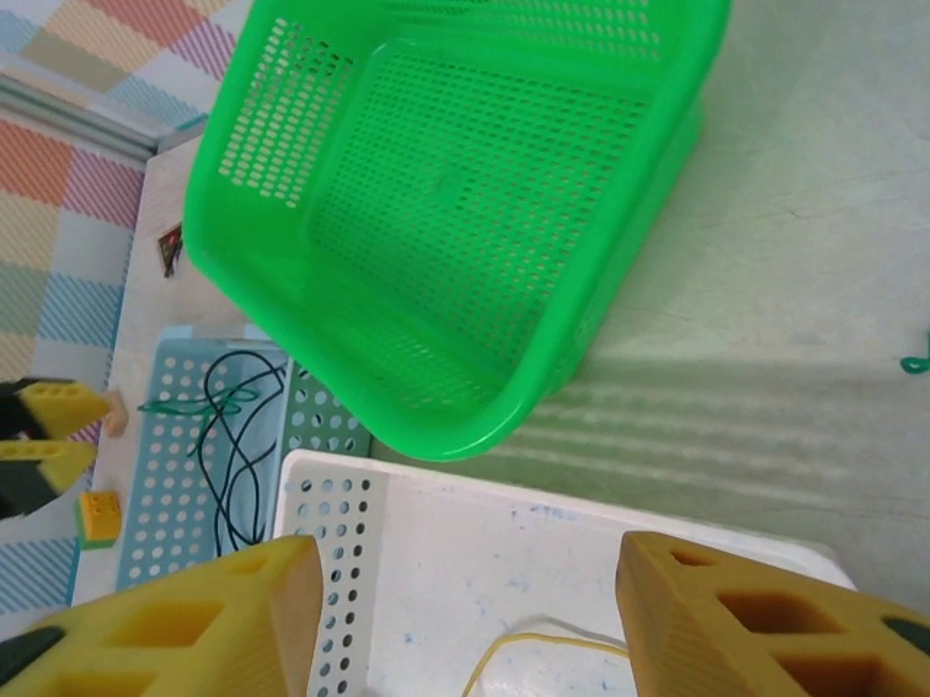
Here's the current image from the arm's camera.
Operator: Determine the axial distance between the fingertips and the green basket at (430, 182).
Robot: 365 millimetres
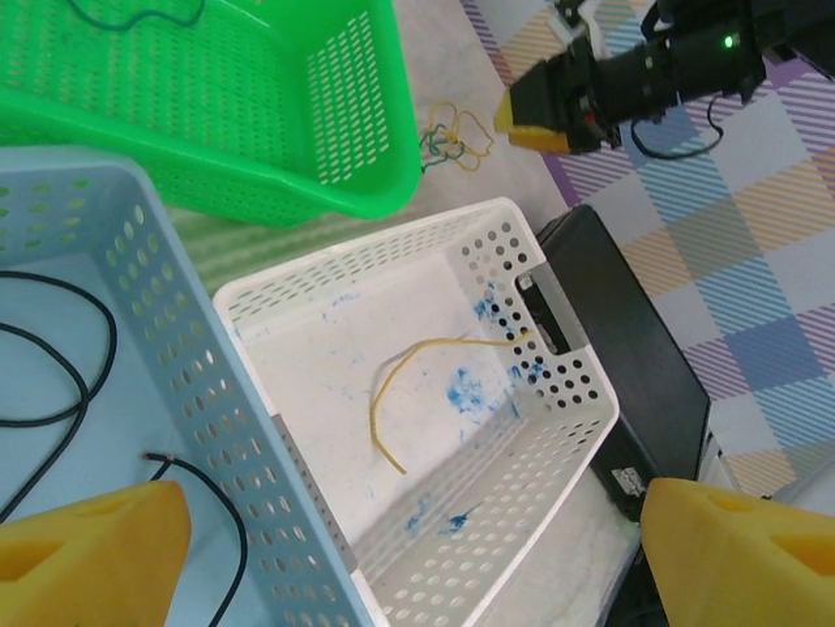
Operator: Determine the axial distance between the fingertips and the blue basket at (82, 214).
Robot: 168 millimetres
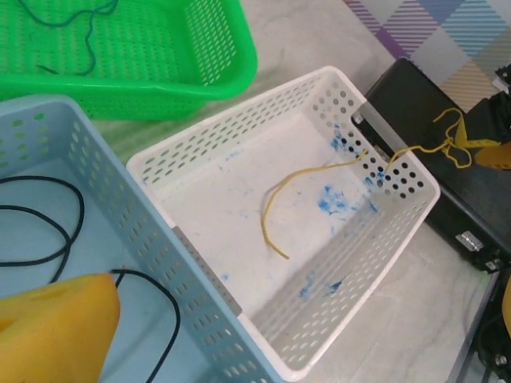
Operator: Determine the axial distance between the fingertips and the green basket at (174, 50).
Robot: 412 millimetres
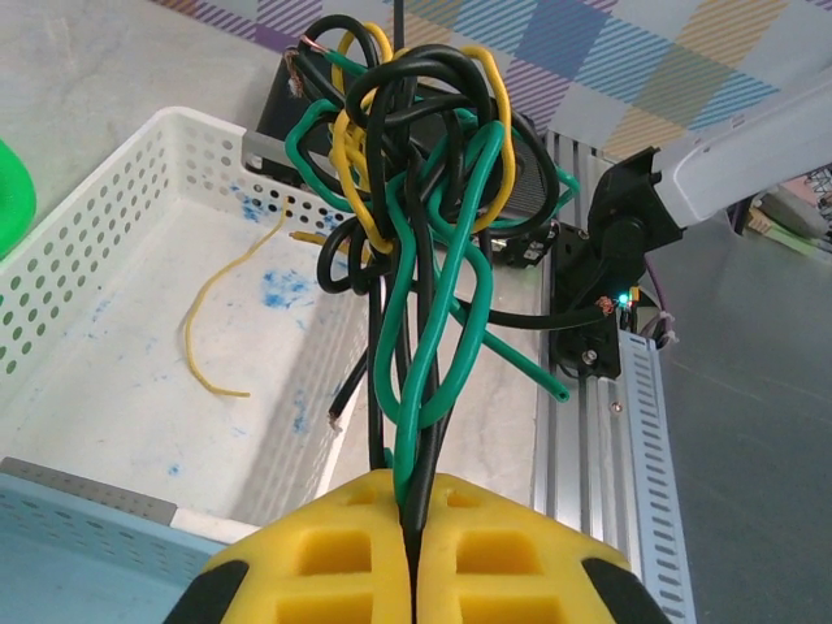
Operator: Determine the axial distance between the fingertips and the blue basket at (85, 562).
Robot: 122 millimetres
